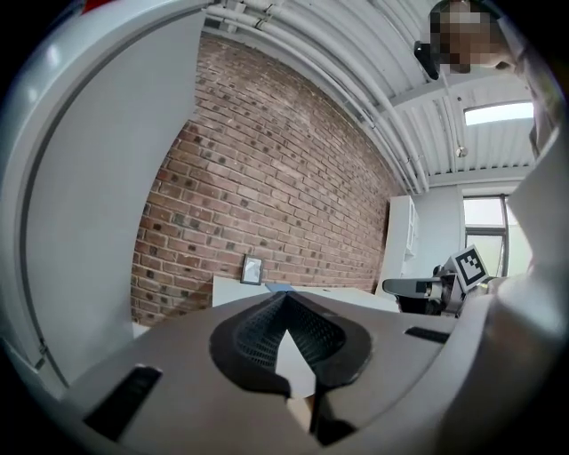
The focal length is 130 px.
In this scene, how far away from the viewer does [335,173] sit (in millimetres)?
1004

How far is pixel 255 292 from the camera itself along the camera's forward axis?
1.864 ft

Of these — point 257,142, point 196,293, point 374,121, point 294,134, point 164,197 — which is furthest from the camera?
point 374,121

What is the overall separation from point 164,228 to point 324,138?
1237 millimetres

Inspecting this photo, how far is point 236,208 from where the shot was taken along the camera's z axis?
2.158 ft

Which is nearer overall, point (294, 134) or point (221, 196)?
point (221, 196)

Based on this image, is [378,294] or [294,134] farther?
[378,294]

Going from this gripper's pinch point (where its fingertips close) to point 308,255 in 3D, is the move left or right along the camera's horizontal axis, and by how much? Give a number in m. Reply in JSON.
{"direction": "right", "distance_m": 0.161}

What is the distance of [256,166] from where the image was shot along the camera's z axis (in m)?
0.700

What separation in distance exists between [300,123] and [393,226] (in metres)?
1.507

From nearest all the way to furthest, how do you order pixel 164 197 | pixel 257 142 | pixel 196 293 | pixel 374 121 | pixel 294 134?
pixel 164 197 < pixel 196 293 < pixel 257 142 < pixel 294 134 < pixel 374 121

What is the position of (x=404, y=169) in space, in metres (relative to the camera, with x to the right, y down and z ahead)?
(1.890, -0.931, 1.592)

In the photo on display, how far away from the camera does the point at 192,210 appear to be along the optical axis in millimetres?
557

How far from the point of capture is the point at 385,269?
1.318m

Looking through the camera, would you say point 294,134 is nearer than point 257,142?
No

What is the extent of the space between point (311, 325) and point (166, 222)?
704mm

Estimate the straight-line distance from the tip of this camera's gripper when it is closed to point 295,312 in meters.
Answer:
0.020

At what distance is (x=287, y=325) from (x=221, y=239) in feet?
2.010

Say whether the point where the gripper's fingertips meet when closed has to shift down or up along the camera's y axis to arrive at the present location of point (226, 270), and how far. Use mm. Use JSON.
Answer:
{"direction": "down", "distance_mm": 163}

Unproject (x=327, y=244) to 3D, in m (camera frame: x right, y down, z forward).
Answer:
(0.327, 0.125, 0.973)

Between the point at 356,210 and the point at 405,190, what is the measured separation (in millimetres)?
2038

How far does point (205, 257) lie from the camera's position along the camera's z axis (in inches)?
23.25

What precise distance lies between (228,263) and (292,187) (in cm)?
57.2

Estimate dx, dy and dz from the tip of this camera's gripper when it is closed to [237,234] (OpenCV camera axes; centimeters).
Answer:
(-24.4, -2.3, 55.6)

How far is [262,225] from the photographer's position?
28.72 inches

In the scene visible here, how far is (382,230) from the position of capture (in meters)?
1.459

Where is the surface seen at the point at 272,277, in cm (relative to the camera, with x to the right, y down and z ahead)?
(-6.8, 29.3, 76.3)
